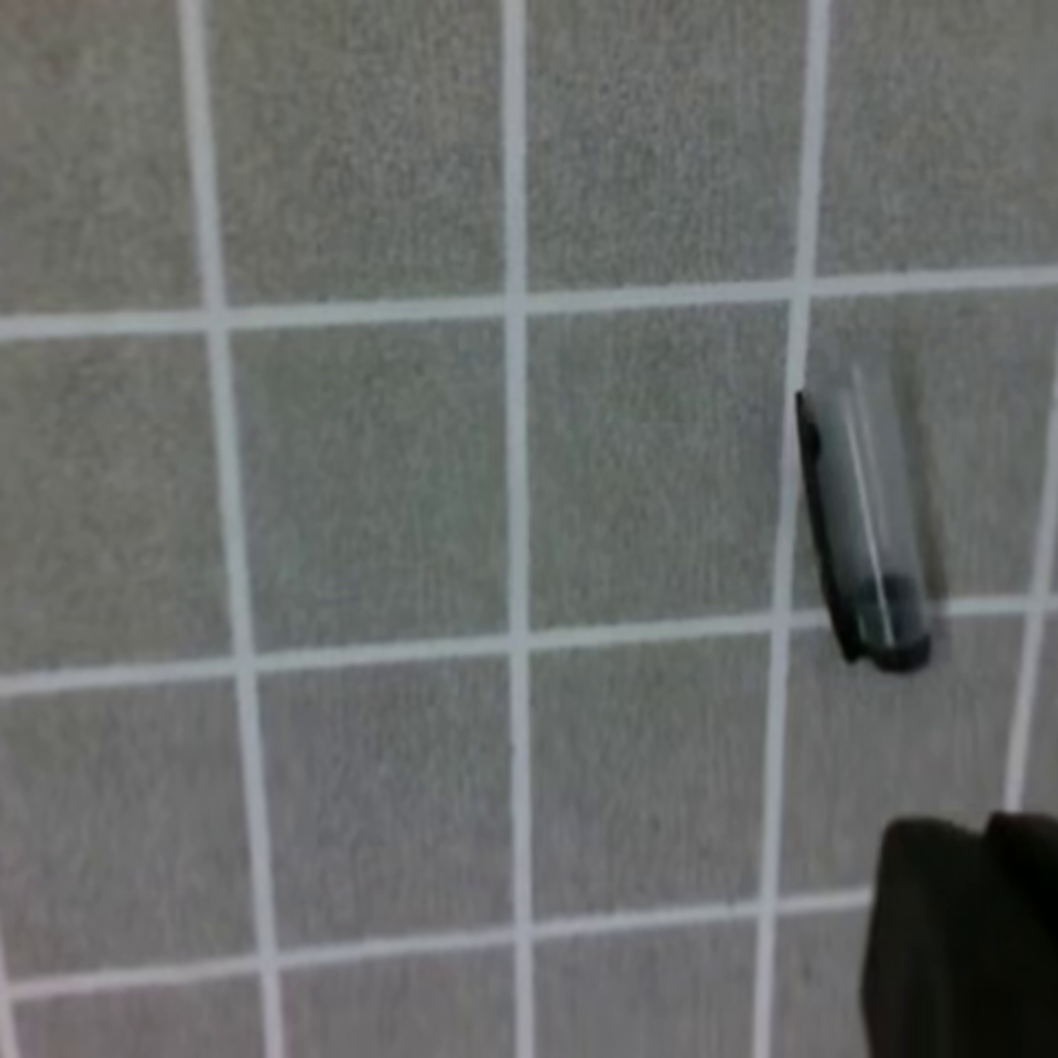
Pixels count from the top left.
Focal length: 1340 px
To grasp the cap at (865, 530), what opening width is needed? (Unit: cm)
~1.4 cm
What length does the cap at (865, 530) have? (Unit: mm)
~43 mm
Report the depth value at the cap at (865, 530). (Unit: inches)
~7.3 in
